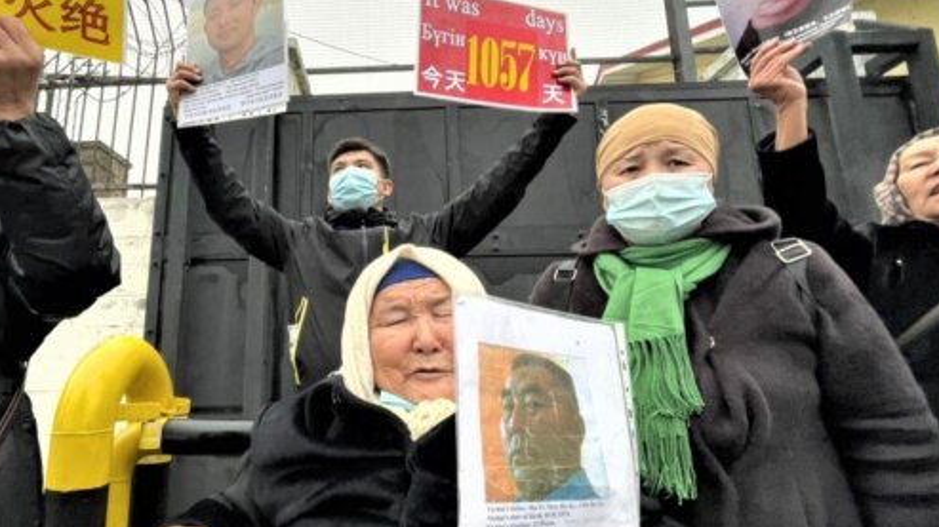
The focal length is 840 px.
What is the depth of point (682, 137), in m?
1.595
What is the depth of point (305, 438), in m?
1.460
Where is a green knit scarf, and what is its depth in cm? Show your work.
Location: (659, 349)
Edges: (654, 246), (671, 495)
Apparent size = √((671 - 654)² + (495 - 246)²) = 250 px
Real size ≈ 41.6 cm
Distance from the camera = focal length · real size / apparent size = 840 · 41.6 / 250 = 139.8 cm
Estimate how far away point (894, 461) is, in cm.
128.7
